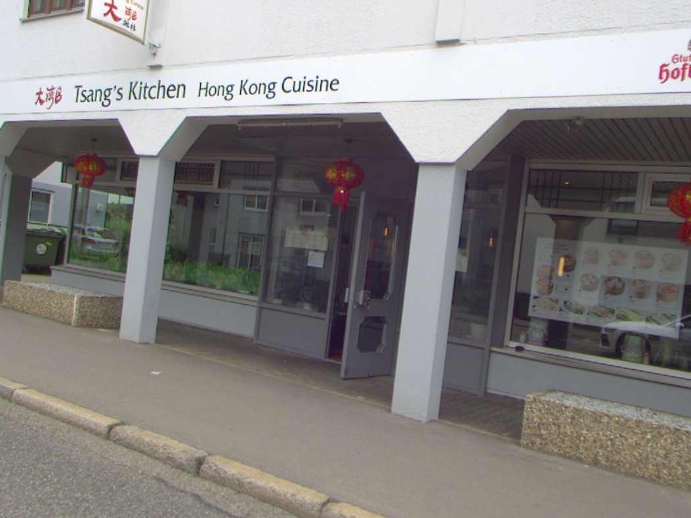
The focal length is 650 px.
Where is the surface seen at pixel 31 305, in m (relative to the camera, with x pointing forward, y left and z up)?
(10.11, 4.82, -0.70)

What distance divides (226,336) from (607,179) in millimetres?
6412

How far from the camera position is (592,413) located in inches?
213

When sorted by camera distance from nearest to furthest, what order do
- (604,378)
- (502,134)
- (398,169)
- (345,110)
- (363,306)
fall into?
(502,134) → (345,110) → (604,378) → (363,306) → (398,169)

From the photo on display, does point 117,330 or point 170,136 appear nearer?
point 170,136

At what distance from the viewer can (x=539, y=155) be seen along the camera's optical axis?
27.4ft

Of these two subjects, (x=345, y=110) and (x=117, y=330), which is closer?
(x=345, y=110)

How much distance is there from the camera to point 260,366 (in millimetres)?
8310

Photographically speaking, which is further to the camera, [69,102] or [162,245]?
[69,102]

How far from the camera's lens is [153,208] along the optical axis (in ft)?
28.5

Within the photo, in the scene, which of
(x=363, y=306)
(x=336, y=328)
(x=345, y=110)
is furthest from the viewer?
(x=336, y=328)

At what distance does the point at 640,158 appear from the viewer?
765 centimetres

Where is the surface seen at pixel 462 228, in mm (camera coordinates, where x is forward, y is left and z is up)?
(6476, -1180, 295)

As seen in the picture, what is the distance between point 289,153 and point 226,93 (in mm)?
2556

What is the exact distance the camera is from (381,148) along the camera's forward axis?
936 cm

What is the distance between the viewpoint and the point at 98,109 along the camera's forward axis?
9.40 m

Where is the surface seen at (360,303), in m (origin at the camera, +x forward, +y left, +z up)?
(8.23, -0.19, -0.55)

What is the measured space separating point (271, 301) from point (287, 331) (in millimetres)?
796

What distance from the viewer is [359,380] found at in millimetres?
8284

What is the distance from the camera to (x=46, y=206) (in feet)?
82.4

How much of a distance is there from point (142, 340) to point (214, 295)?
2.79 m

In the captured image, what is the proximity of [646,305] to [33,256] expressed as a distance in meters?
17.4

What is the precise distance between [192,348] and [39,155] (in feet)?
29.4
